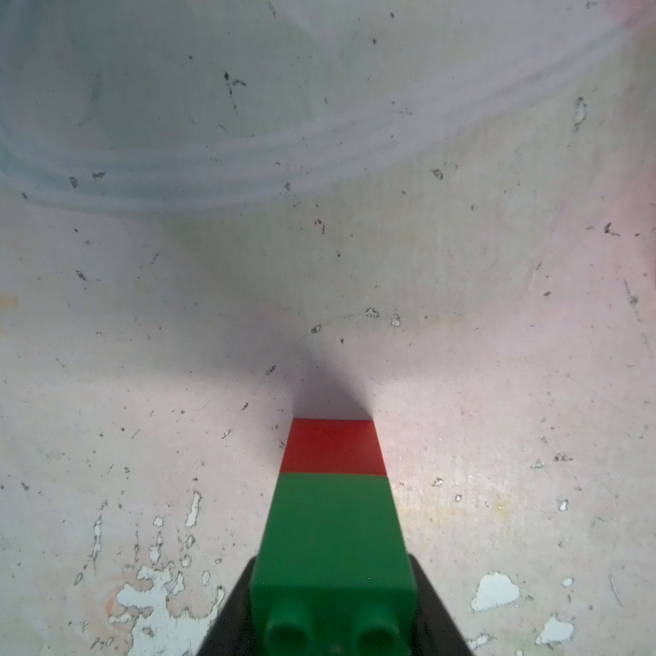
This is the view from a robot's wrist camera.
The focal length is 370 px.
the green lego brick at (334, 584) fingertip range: 3 cm
